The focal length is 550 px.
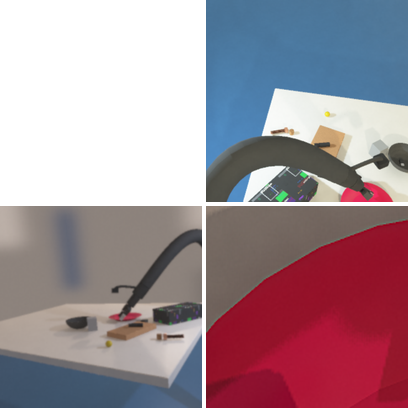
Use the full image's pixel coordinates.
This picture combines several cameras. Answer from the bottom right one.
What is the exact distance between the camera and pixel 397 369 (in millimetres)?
156

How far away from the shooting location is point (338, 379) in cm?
15.3

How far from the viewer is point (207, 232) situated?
0.16 metres

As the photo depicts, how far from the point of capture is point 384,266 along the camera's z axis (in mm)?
150
